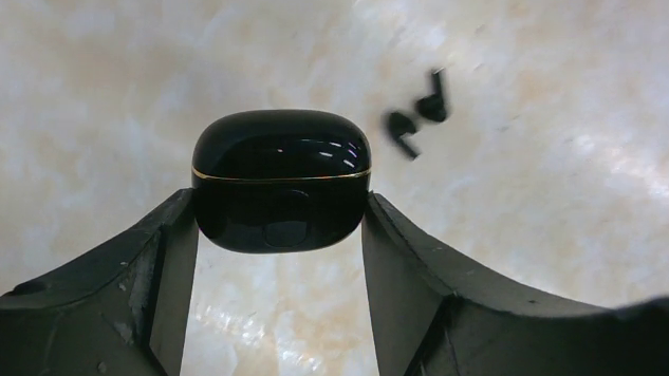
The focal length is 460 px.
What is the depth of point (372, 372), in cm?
28.0
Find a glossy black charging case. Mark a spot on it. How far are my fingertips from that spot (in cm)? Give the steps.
Where the fingertips would meet: pixel (277, 206), depth ≈ 14.9 cm
Glossy black charging case: pixel (281, 160), depth ≈ 12.5 cm
Ahead = object depth - fingertip depth = 12.5 - 14.9 = -2.4 cm
Right of the fingertips ≈ 0.1 cm
Down from the fingertips ≈ -1.6 cm
Straight-line distance = sqrt(ahead^2 + right^2 + down^2) = sqrt((-2.4)^2 + 0.1^2 + (-1.6)^2) = 2.9 cm
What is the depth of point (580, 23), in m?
0.277
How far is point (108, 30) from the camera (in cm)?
24.0
